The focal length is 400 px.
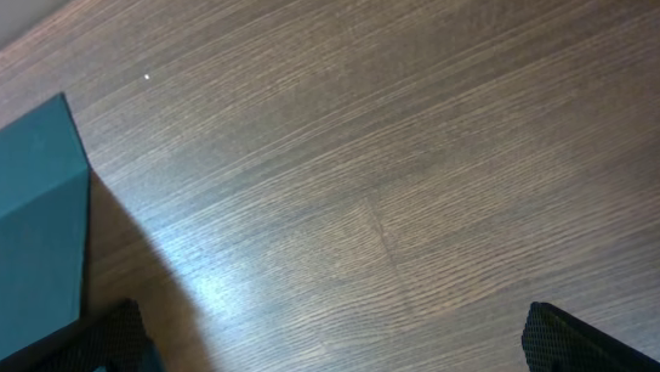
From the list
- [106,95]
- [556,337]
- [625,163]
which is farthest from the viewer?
[106,95]

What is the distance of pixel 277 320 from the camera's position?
12.60 inches

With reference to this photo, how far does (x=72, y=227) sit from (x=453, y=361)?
328mm

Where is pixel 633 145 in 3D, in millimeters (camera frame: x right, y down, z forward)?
(208, -28, 264)

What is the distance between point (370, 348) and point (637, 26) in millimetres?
298

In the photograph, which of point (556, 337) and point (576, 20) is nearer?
point (556, 337)

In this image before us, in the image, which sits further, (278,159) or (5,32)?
(5,32)

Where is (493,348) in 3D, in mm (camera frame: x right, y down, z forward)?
(118, 117, 284)

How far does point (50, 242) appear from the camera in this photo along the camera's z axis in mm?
340

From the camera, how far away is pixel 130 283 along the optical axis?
350 millimetres

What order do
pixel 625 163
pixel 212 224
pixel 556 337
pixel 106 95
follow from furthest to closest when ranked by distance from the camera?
pixel 106 95 > pixel 212 224 > pixel 625 163 > pixel 556 337

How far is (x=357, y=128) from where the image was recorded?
1.005ft

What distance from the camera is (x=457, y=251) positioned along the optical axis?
0.949 feet

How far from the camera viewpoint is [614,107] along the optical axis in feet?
0.87

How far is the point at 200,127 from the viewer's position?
336 millimetres

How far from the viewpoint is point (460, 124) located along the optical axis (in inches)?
11.38

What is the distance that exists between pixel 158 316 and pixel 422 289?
22.6cm

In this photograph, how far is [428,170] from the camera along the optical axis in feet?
0.96

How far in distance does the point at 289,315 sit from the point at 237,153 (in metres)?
0.14

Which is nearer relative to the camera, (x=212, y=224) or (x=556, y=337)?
(x=556, y=337)

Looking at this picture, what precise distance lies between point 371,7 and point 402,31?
0.101 ft

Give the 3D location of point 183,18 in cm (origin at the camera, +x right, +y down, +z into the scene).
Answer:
(-12.8, -14.6, 34.0)

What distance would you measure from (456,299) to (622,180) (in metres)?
0.14
